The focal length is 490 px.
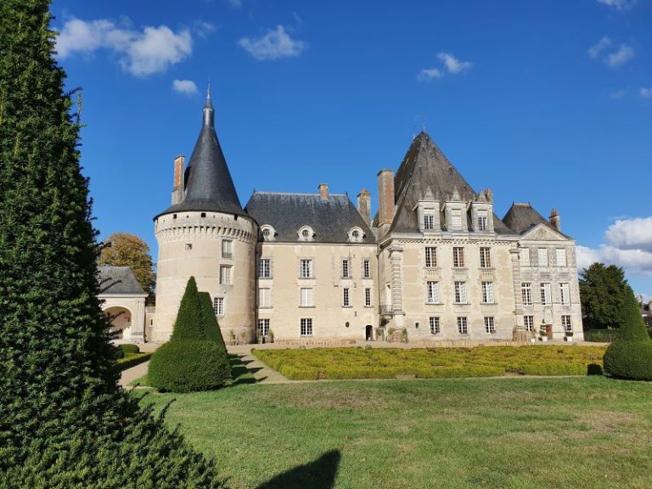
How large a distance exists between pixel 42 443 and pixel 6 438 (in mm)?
173

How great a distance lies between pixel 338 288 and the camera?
33.4 m

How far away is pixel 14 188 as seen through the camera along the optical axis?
287cm

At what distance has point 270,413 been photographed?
348 inches

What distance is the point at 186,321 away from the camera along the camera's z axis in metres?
12.4

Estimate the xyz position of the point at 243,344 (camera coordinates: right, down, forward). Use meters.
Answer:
(-4.95, 5.96, 29.36)

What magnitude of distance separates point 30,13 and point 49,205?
1296mm

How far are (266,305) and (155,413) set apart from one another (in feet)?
76.0

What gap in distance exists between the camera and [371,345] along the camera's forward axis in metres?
27.7

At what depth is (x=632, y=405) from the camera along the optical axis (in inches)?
376

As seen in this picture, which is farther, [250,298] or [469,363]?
[250,298]

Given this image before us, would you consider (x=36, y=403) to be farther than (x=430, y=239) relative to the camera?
No

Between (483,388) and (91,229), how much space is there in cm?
1050

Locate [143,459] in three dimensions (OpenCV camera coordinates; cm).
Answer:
(-103, 121, 275)

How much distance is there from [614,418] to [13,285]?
9144 millimetres

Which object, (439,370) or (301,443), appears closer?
(301,443)

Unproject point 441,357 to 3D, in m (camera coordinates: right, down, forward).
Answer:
(4.14, 4.05, 17.56)

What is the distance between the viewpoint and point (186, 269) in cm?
2883

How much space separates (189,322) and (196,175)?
19.3 m

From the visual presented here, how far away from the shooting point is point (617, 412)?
896 cm

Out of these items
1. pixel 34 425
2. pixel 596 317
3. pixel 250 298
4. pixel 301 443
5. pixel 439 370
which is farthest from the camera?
pixel 596 317

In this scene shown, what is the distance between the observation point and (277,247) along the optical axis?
3322 cm

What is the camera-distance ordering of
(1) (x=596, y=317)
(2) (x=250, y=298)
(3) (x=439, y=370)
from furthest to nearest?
(1) (x=596, y=317) → (2) (x=250, y=298) → (3) (x=439, y=370)
